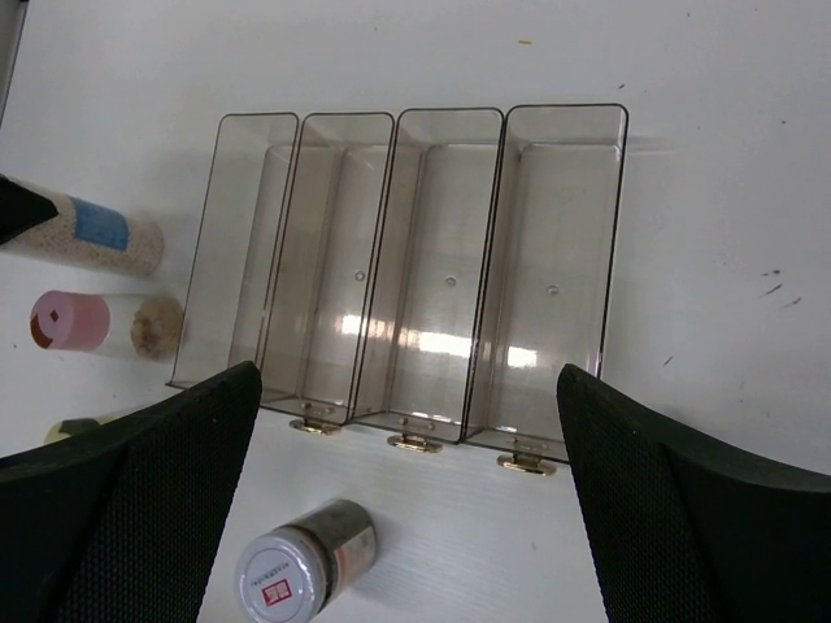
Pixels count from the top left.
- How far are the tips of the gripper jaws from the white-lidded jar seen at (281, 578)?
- ~24.2 centimeters
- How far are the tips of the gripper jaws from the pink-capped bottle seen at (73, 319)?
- ~35.3 centimeters
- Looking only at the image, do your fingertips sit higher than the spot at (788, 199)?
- no
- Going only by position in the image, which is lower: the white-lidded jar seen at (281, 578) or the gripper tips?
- the white-lidded jar seen at (281, 578)
